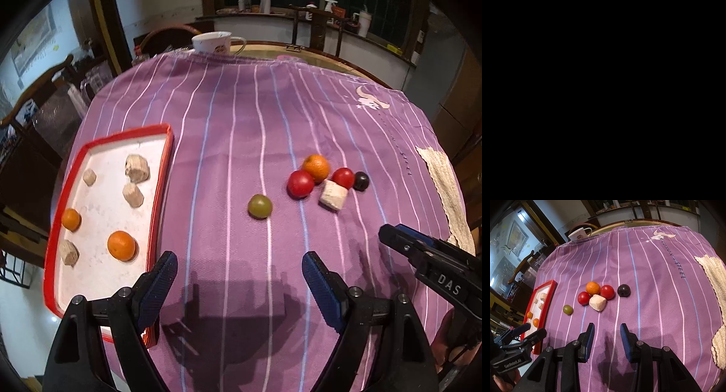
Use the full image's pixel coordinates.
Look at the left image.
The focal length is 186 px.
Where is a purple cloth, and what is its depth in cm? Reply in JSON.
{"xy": [241, 125], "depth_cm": 27.6}
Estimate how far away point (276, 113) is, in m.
0.293
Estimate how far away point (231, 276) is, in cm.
18.1
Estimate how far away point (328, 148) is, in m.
0.254
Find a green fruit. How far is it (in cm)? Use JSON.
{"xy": [259, 205], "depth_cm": 19.7}
